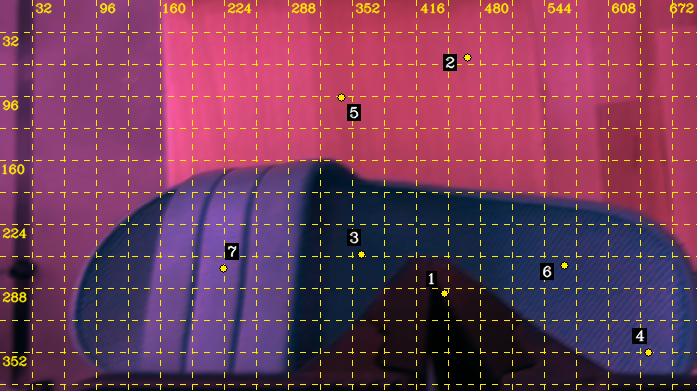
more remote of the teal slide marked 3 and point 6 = teal slide marked 3
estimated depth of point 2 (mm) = 203
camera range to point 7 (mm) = 174
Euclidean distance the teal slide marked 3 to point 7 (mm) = 52
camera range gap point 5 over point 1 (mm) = 140
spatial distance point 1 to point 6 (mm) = 101
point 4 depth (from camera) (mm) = 147
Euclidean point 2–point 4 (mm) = 136
